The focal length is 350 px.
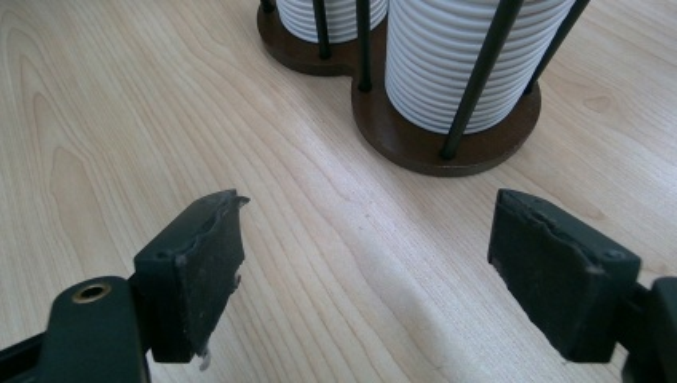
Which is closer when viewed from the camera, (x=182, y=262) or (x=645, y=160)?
(x=182, y=262)

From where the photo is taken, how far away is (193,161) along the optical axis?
210 mm

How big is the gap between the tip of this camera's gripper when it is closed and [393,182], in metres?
0.08

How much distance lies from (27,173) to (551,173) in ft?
1.02

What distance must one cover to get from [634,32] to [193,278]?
29.6 cm

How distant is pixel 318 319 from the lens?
164 mm

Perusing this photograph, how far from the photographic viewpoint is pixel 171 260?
6.2 centimetres

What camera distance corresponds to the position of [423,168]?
0.610 ft

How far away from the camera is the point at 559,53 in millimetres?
221

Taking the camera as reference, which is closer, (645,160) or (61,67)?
(645,160)

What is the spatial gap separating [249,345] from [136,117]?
0.550ft

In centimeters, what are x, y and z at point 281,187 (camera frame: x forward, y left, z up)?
(19.7, 3.2, 0.2)

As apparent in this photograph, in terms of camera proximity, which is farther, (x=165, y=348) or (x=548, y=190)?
(x=548, y=190)

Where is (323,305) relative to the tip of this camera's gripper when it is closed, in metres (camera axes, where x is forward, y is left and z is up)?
(0.054, 0.016, -0.048)

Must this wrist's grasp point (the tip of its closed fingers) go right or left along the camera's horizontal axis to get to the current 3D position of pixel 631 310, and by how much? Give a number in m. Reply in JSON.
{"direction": "right", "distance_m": 0.044}

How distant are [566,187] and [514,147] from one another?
34 millimetres

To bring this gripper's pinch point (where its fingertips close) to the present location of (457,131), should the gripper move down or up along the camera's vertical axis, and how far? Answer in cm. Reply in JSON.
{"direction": "up", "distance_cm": 3.4}

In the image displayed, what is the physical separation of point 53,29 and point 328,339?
0.32m

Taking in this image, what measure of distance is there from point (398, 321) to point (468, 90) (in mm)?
105

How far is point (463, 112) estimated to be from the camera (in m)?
0.14

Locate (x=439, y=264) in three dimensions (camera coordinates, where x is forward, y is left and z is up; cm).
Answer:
(17.0, -5.0, -3.6)

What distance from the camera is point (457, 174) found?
0.19 metres

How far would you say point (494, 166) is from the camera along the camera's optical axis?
18.7 cm

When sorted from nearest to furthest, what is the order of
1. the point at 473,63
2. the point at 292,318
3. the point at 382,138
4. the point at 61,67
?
the point at 473,63
the point at 292,318
the point at 382,138
the point at 61,67

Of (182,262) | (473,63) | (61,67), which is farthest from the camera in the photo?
(61,67)

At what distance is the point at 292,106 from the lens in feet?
0.73

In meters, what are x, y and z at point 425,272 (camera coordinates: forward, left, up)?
(0.169, -0.043, -0.039)
